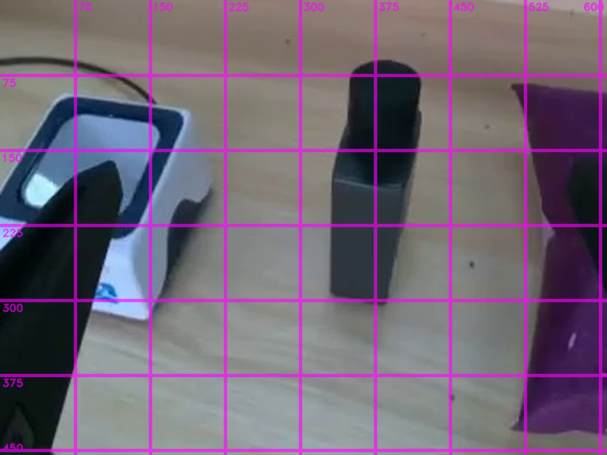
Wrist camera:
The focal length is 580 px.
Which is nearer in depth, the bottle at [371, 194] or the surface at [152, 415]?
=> The bottle at [371, 194].
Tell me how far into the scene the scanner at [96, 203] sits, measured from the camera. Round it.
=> 11 centimetres.
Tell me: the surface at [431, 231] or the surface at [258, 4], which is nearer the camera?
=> The surface at [431, 231].
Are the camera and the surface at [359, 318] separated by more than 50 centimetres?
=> No.
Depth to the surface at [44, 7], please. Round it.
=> 56 centimetres.
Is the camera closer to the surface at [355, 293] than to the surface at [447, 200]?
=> Yes.
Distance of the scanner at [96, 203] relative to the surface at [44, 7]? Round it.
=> 54 centimetres.
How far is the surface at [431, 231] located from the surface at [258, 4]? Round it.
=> 30 centimetres.
